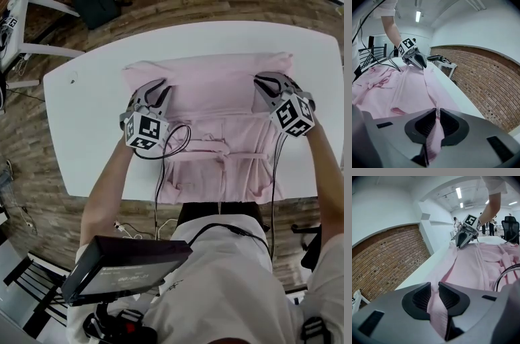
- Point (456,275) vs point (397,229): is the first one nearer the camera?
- Yes
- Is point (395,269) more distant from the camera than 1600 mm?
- No
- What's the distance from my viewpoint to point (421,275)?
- 204 mm
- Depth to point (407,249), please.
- 1095 mm
